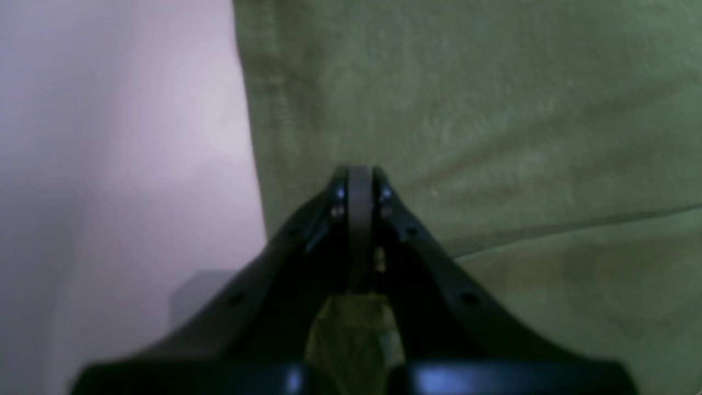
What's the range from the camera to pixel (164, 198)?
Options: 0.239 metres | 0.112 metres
0.112 metres
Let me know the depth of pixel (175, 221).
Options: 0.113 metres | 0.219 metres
0.113 metres
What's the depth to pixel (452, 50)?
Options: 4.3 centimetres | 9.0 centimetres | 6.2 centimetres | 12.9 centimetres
12.9 centimetres
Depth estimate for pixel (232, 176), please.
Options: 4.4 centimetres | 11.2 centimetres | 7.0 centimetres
11.2 centimetres
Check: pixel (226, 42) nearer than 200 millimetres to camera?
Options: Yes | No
Yes
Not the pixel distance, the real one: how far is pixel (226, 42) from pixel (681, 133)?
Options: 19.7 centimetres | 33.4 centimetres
19.7 centimetres
